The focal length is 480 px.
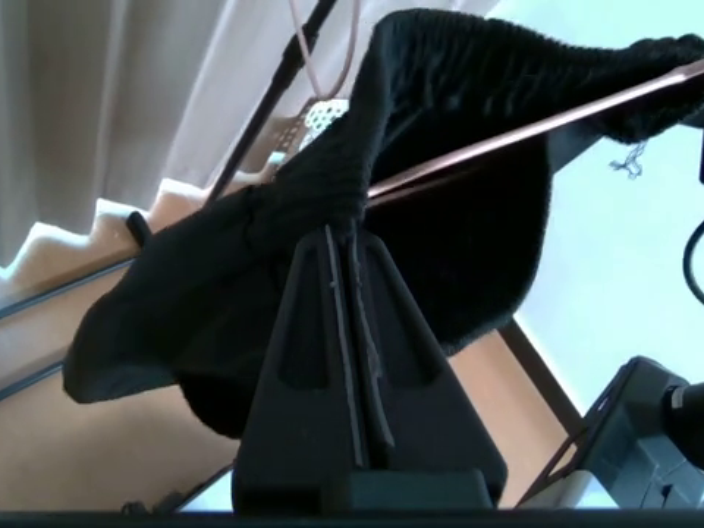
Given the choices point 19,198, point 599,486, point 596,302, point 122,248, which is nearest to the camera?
point 599,486

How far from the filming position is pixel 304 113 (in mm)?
1251

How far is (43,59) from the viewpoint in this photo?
2.094 ft

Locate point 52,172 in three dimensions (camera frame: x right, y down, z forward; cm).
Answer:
(-57.9, -17.7, 85.9)

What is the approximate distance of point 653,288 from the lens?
144.6cm

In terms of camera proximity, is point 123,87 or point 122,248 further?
point 122,248

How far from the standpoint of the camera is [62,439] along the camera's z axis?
922 mm

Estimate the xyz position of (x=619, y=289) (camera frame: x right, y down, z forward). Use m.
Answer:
(0.796, 0.077, 1.507)

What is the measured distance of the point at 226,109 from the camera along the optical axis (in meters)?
1.017

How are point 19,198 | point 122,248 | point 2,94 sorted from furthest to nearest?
point 122,248 > point 19,198 > point 2,94

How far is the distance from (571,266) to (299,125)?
96.6cm

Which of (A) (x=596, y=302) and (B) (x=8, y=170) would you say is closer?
(B) (x=8, y=170)

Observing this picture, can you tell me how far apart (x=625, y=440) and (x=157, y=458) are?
2.919ft

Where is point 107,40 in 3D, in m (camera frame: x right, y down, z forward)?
(-0.354, -0.325, 0.653)

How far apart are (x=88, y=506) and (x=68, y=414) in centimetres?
19.1

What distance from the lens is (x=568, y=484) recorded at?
1.470 feet

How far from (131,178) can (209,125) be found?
214mm

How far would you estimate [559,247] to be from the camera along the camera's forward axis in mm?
1593

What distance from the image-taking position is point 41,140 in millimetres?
778

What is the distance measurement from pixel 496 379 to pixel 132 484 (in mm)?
1216

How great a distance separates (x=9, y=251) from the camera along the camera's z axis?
942 mm

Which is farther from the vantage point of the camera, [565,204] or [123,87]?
[565,204]

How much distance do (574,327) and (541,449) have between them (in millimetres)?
419
